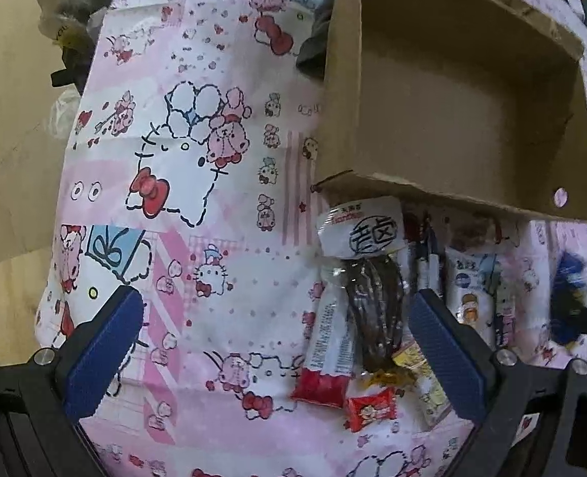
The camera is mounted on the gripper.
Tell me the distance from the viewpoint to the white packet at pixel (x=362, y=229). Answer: 0.233 m
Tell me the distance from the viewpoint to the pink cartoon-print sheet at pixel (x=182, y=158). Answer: 0.241 m
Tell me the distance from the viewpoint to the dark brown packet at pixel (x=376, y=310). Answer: 0.220 m
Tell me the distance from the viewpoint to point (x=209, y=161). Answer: 0.244 m
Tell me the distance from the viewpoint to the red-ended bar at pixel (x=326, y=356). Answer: 0.214 m
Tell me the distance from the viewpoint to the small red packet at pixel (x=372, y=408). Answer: 0.210 m
